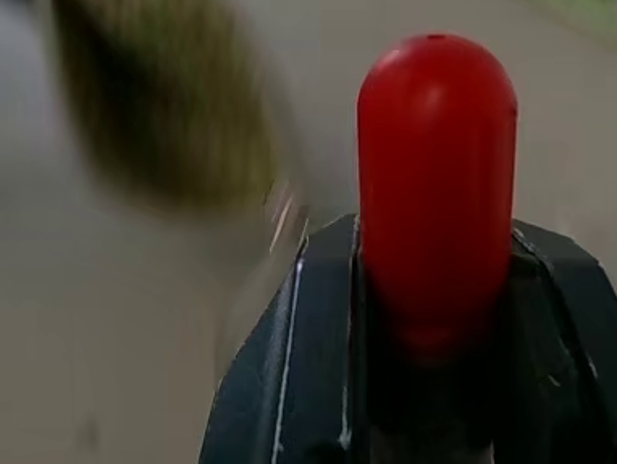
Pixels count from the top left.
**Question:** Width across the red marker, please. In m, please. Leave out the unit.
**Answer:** 0.016

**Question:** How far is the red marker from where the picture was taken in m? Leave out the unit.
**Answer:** 0.064

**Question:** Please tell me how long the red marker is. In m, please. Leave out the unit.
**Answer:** 0.036

